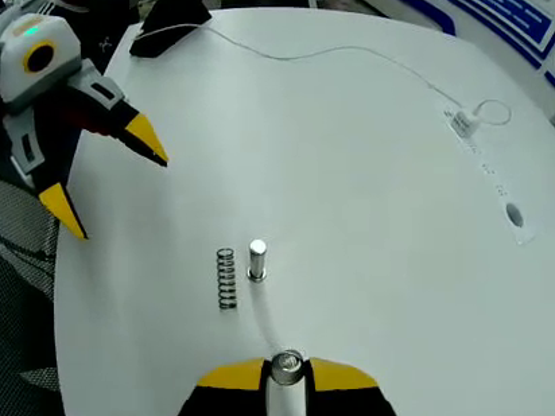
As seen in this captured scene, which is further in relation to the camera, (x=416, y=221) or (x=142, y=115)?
(x=416, y=221)

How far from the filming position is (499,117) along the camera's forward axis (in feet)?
1.528

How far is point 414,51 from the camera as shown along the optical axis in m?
0.560

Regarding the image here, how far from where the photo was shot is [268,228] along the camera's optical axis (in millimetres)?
274

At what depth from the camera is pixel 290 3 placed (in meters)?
1.940

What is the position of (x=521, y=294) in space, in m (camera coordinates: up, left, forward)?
(-0.105, -0.314, 0.252)

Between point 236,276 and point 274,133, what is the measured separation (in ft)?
0.605

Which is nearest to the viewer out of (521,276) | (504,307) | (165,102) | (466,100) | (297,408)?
(297,408)

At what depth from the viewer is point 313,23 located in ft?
1.869

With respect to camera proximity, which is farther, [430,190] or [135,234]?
[430,190]

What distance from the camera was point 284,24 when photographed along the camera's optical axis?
0.550 meters

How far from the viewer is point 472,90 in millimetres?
504

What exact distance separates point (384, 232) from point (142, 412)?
291mm

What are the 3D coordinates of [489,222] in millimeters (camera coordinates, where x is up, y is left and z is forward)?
(-15, -285, 305)

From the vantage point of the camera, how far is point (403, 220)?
0.960 feet

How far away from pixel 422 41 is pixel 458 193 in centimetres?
56.4

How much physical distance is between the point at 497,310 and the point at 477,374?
0.273ft

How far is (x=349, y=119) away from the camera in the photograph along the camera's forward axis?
14.77 inches

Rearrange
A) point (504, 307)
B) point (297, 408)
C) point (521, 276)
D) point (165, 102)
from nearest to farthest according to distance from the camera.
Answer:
point (297, 408)
point (504, 307)
point (521, 276)
point (165, 102)

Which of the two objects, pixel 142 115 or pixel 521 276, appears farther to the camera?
pixel 521 276

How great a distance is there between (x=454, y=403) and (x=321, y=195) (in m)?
0.262

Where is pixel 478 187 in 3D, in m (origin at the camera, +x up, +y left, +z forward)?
(0.034, -0.290, 0.337)

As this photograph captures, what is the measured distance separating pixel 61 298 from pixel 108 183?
13.9cm
